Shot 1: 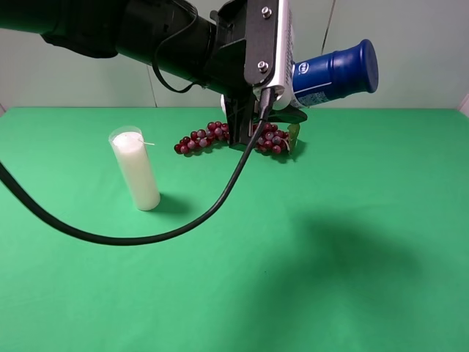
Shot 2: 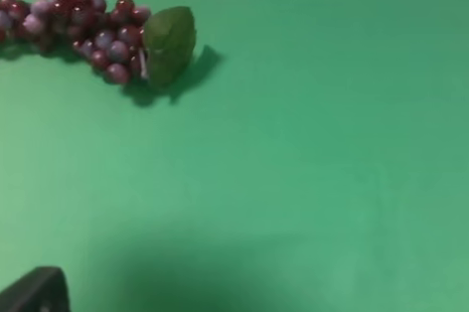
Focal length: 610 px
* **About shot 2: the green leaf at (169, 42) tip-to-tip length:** 72 millimeters
